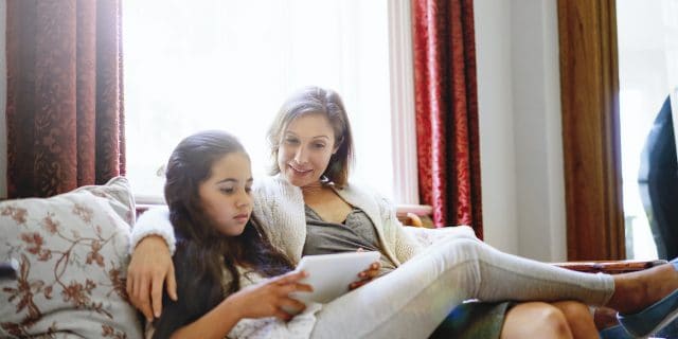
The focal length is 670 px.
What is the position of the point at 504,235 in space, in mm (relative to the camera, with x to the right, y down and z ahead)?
(821, 328, 3305)

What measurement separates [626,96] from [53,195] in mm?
2537

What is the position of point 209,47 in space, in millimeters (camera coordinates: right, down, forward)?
(-459, -433, 2363)

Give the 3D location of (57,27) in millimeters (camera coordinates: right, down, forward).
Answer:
(-692, -351, 1643)

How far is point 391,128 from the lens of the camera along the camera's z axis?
2855 millimetres

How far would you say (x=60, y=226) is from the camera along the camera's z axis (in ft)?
4.20

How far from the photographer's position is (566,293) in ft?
4.89

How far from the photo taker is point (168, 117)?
7.43 ft

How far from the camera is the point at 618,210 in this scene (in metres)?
3.09

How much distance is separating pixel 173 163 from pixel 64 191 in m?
0.33

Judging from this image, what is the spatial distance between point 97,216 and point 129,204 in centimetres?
21

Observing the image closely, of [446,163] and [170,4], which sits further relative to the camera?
[446,163]

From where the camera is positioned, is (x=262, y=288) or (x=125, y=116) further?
(x=125, y=116)

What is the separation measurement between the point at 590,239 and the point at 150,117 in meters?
2.08

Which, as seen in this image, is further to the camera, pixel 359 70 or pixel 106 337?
pixel 359 70

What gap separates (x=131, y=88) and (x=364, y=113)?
41.3 inches

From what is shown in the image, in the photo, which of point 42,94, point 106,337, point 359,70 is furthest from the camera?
point 359,70

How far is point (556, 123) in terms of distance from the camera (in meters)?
3.24

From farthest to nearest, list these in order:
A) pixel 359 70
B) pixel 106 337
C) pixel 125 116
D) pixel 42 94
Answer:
1. pixel 359 70
2. pixel 125 116
3. pixel 42 94
4. pixel 106 337

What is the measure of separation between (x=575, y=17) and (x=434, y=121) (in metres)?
0.92

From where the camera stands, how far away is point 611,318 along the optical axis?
1.82 m

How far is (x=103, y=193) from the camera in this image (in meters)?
1.50

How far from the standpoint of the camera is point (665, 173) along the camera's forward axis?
295 cm
